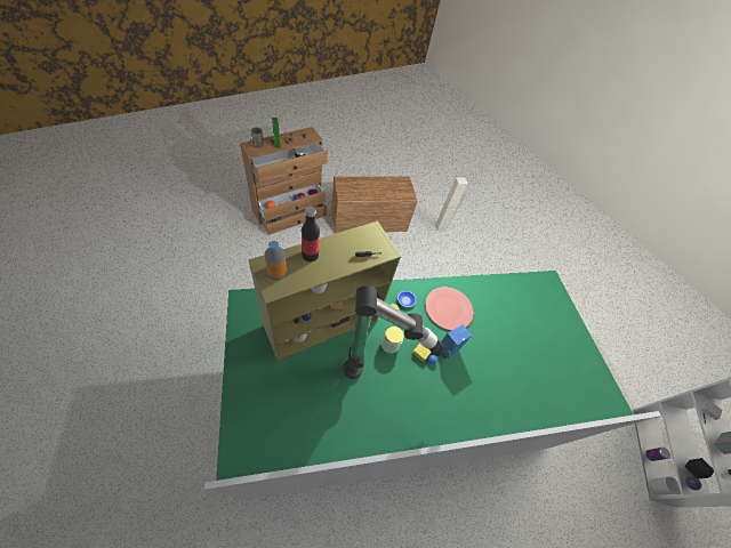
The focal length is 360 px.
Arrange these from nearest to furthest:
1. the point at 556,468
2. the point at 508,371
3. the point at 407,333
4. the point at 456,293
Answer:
the point at 407,333, the point at 508,371, the point at 456,293, the point at 556,468

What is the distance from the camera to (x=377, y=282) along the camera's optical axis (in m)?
1.447

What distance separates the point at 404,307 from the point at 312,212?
2.910 feet

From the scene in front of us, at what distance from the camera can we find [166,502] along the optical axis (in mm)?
1834

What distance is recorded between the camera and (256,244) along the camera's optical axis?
2.829 meters

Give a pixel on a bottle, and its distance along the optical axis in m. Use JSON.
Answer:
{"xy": [310, 236], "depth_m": 1.141}

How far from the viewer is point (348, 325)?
169.4 centimetres

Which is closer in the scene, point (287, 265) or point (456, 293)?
point (287, 265)

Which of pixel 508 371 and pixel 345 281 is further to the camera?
pixel 508 371

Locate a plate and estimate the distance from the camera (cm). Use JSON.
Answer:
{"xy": [449, 308], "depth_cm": 182.9}

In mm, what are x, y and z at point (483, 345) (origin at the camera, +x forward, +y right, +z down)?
(1741, 580, 350)

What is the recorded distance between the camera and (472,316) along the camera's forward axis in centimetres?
180.8

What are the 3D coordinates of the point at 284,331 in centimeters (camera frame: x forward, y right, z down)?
(145.5, -33.0, 23.6)

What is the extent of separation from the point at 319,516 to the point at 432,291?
4.387 ft

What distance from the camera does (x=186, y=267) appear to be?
262.9 centimetres

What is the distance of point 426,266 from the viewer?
2931 mm

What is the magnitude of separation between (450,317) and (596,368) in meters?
0.752

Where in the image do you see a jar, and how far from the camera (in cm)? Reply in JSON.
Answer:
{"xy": [392, 339], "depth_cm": 156.6}

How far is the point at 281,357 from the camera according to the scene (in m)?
1.564

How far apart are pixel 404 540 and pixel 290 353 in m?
1.223
